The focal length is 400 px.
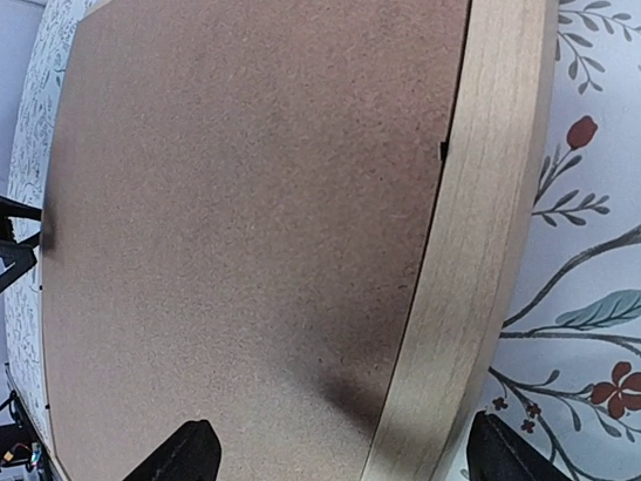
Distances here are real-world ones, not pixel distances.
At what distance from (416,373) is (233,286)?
68mm

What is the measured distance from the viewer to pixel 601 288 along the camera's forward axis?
0.083 m

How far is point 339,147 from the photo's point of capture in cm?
10.6

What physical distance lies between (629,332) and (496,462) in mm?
47

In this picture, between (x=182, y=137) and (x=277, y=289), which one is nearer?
(x=277, y=289)

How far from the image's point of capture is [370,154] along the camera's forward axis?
0.100 metres

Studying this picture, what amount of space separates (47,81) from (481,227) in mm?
546

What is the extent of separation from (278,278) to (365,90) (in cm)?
6.0

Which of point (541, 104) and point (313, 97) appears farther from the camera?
point (313, 97)

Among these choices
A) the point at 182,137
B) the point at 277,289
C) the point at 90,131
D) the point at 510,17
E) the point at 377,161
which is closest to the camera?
the point at 510,17

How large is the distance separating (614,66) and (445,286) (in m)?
0.076

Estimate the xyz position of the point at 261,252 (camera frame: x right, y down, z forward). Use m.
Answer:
(-0.018, 0.004, 0.124)

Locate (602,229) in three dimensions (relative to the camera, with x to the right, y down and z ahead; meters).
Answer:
(0.071, -0.003, 0.083)

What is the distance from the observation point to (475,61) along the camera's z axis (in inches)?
3.27

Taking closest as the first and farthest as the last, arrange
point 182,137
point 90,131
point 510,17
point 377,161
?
point 510,17 < point 377,161 < point 182,137 < point 90,131

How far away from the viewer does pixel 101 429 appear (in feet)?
0.720

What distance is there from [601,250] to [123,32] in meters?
0.258

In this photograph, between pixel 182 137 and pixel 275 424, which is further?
pixel 182 137

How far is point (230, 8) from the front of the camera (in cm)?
13.8

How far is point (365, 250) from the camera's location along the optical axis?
102 mm

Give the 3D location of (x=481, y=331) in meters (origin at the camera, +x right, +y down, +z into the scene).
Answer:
(0.036, 0.020, 0.083)

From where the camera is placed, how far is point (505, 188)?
0.080 metres

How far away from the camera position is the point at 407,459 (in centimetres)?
9.3
